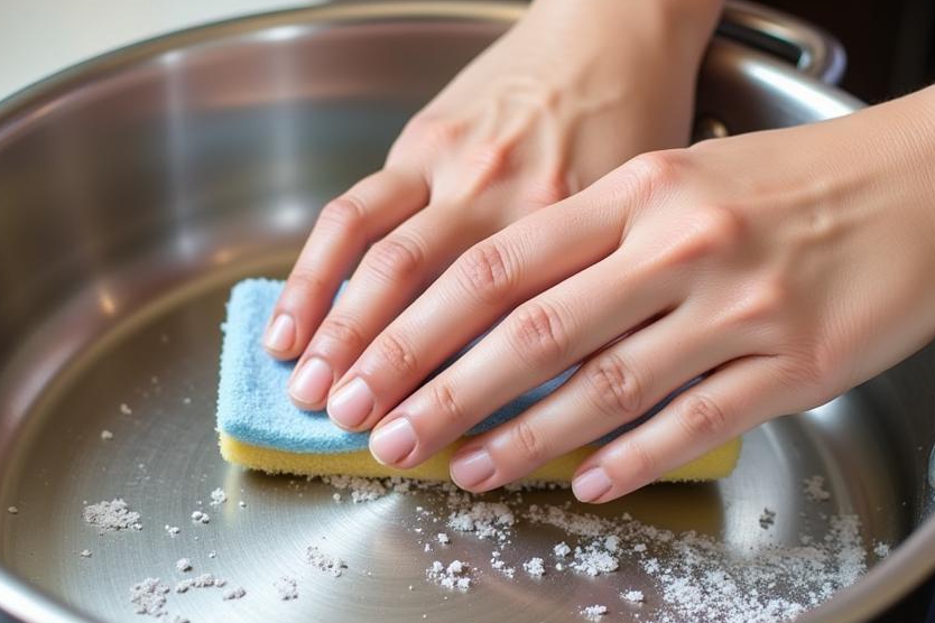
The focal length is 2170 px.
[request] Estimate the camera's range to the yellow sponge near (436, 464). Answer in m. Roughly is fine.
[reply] I'd estimate 0.49m.
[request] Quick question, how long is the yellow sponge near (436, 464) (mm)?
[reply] 116mm.
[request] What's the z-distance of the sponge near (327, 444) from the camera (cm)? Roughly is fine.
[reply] Roughly 48cm.
